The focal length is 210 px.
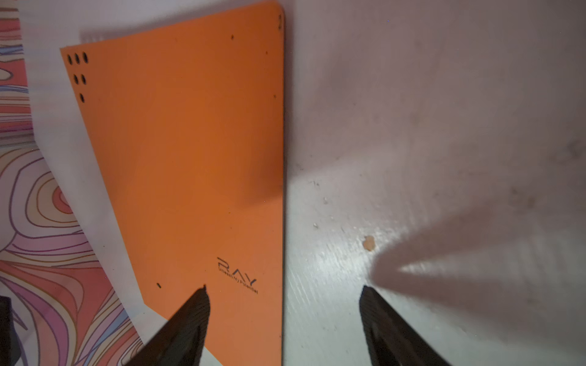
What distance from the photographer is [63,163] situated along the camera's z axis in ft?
1.454

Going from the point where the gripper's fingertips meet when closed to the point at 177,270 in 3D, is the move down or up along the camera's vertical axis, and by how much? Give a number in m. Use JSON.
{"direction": "down", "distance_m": 0.041}

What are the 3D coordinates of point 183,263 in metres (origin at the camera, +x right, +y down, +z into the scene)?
(-0.102, 0.078, 0.211)

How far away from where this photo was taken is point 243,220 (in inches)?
5.34

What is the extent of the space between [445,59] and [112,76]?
217mm

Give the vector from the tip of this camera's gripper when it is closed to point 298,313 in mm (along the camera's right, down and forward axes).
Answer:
(12, 34, 46)

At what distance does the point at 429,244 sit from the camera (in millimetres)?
80

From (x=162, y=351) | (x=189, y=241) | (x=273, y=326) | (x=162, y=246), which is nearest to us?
(x=162, y=351)

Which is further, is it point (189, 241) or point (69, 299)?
point (69, 299)

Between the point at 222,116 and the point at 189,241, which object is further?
the point at 189,241

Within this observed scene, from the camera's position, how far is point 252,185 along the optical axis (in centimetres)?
12.1

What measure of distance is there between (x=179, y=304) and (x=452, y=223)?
0.988ft

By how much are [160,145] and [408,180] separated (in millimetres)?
165

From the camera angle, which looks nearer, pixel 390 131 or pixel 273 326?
pixel 390 131

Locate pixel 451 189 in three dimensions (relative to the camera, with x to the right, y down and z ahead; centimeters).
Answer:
(5.8, 0.2, 7.0)

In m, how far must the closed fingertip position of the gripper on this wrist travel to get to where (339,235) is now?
0.040

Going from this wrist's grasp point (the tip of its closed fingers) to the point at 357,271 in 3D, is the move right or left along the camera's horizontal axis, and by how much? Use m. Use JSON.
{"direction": "right", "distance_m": 0.039}

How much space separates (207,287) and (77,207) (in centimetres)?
53.5

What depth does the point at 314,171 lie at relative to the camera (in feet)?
0.320

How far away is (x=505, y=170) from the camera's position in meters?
0.061

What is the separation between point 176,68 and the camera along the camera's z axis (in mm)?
121

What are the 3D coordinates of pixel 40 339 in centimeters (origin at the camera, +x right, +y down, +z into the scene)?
(-63.7, 38.8, 53.7)

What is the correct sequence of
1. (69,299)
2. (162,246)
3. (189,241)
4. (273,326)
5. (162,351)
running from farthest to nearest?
(69,299)
(162,246)
(189,241)
(273,326)
(162,351)

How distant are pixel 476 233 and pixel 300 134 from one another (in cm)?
7.3

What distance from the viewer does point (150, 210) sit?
0.692ft

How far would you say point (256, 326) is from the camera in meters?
0.174

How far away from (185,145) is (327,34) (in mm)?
109
